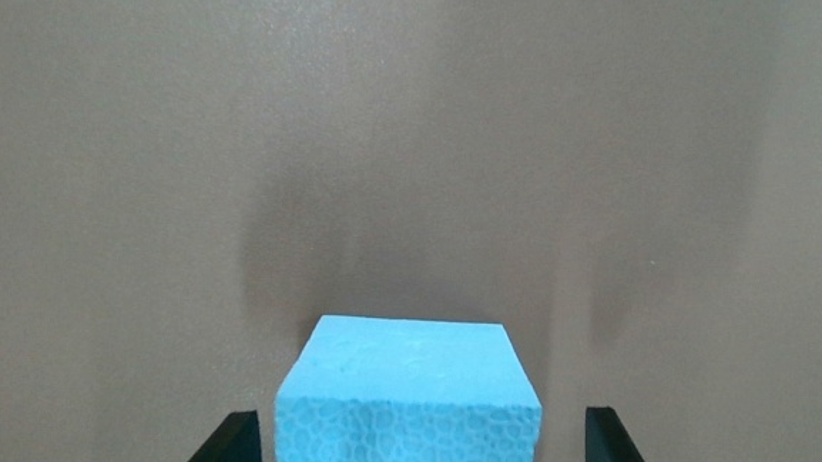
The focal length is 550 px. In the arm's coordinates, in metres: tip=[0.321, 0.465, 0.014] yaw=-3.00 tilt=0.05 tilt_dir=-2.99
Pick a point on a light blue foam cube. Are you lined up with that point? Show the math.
Light blue foam cube: pixel (406, 434)
Where the gripper would land: (422, 418)
Offset right in the picture ≈ -0.003 m
Offset up in the picture ≈ 0.017 m (measured in the arm's xy plane; from this camera angle, the point appears below the landing spot)
Picture right, in the arm's axes = (cos(yaw), sin(yaw)) = (cos(-3.00), sin(-3.00)) = (-0.990, -0.141)
Picture up, in the arm's axes = (-sin(yaw), cos(yaw)) = (0.141, -0.990)
Move = offset right * picture right + offset up * picture up = -0.003 * (-0.990, -0.141) + 0.017 * (0.141, -0.990) = (0.005, -0.016) m
Goal = tip + move = (0.321, 0.465) + (0.005, -0.016) = (0.326, 0.449) m
Length of the move = sqrt(0.005^2 + (-0.016)^2) = 0.017 m
Lined up (within 0.02 m)? 0.017 < 0.02, so yes
